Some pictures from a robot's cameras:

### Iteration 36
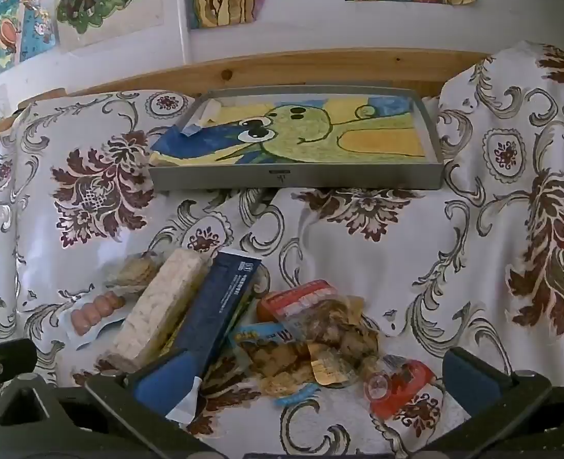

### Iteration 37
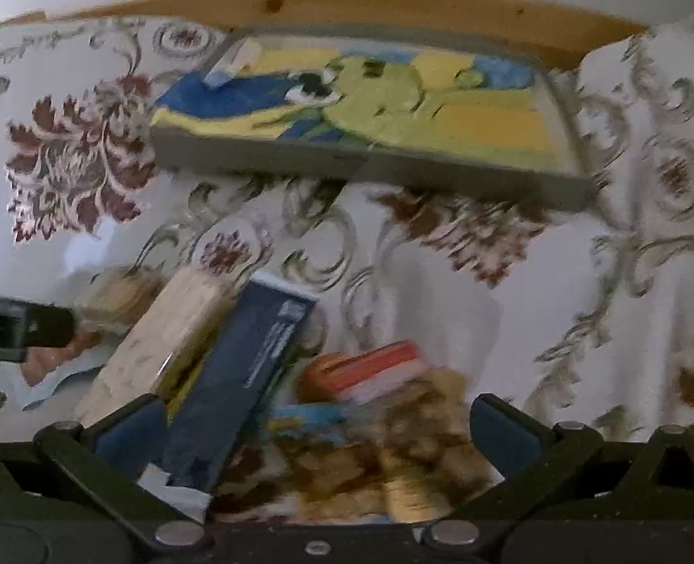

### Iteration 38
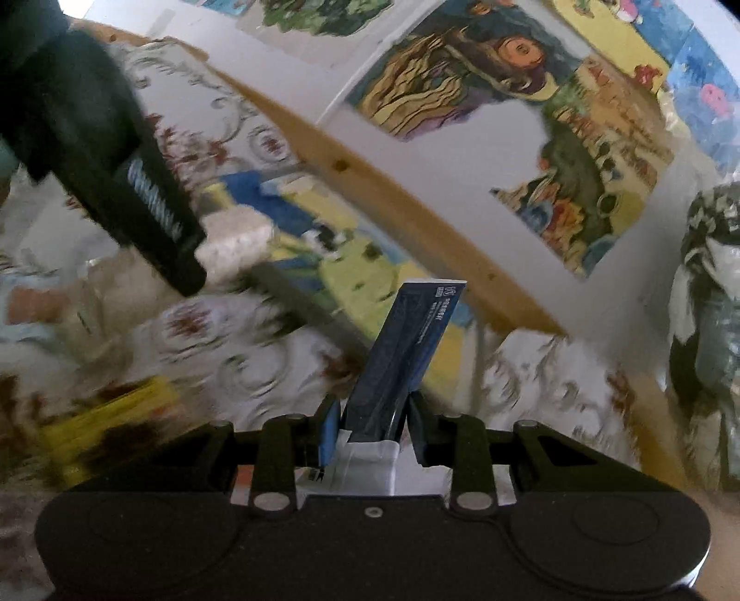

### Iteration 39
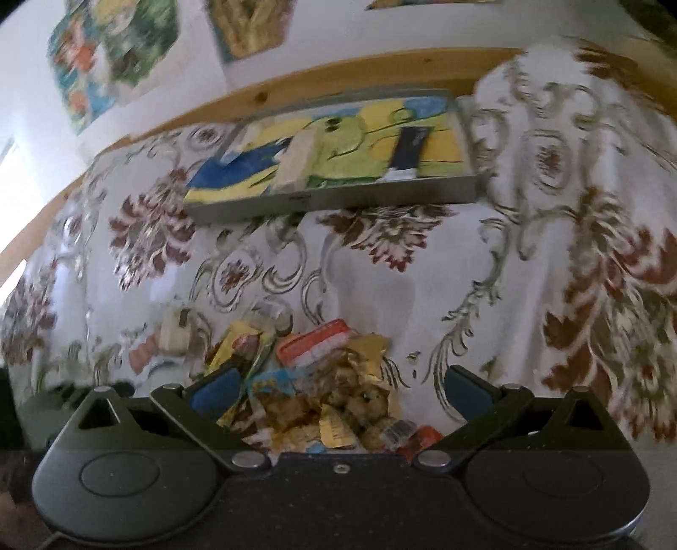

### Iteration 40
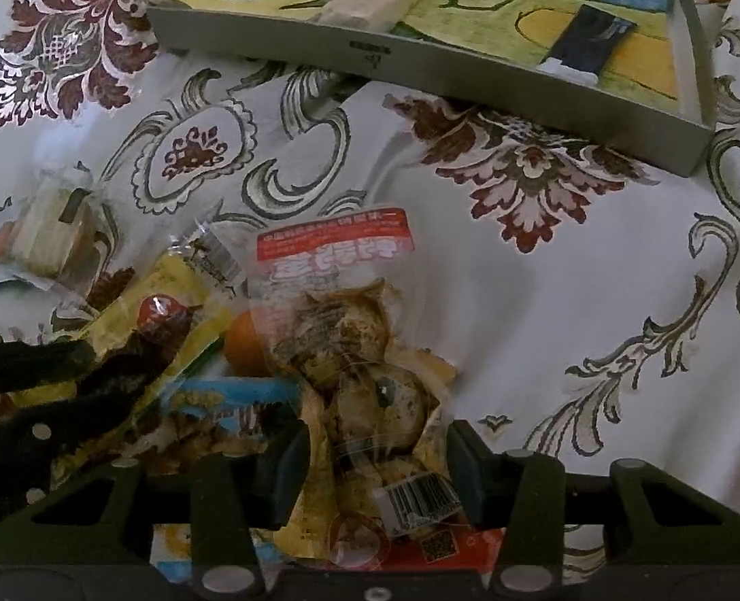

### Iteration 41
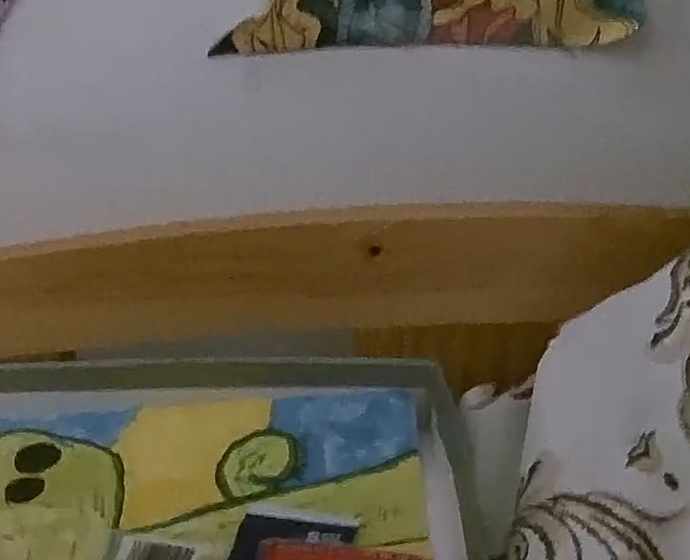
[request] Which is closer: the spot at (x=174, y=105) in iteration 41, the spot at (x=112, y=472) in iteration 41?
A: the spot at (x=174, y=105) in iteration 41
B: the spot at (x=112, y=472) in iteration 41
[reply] B: the spot at (x=112, y=472) in iteration 41
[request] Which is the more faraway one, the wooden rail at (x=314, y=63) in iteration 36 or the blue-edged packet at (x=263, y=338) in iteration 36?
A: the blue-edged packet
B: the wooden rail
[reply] B: the wooden rail
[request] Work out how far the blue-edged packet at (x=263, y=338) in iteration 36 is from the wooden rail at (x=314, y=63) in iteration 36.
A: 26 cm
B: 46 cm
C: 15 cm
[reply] B: 46 cm
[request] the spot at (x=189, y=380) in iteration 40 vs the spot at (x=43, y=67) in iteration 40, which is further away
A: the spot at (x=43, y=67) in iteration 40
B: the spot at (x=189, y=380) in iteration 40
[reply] A: the spot at (x=43, y=67) in iteration 40
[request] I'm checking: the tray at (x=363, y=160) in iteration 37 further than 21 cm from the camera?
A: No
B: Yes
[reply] B: Yes
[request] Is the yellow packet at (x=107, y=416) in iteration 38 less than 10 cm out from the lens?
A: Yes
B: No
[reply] B: No
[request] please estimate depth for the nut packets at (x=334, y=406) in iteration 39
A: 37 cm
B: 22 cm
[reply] B: 22 cm
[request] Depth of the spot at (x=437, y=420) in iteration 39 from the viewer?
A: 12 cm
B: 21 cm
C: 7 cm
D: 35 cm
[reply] B: 21 cm
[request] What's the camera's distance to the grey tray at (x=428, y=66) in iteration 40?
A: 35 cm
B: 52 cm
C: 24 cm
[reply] C: 24 cm
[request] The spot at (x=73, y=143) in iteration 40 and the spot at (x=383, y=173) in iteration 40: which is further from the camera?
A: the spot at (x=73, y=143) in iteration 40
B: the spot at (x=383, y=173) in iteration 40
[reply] A: the spot at (x=73, y=143) in iteration 40
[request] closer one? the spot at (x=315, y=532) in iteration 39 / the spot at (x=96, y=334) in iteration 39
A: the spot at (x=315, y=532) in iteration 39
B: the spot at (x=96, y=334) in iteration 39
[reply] A: the spot at (x=315, y=532) in iteration 39
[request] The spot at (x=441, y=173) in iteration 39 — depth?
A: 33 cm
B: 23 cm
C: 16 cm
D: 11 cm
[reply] A: 33 cm
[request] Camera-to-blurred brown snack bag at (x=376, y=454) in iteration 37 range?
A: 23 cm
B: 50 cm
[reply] A: 23 cm
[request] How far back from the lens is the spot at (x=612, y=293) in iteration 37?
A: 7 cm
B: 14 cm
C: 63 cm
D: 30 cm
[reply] D: 30 cm
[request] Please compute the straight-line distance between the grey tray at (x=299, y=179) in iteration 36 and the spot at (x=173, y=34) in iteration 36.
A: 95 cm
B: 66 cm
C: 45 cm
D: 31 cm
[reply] C: 45 cm
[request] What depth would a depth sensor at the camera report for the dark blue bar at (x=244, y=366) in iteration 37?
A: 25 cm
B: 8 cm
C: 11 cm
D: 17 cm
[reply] A: 25 cm
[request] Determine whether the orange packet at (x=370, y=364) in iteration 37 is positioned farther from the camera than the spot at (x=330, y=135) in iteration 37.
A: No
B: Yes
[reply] A: No
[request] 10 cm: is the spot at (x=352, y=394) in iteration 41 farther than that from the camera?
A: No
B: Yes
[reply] B: Yes
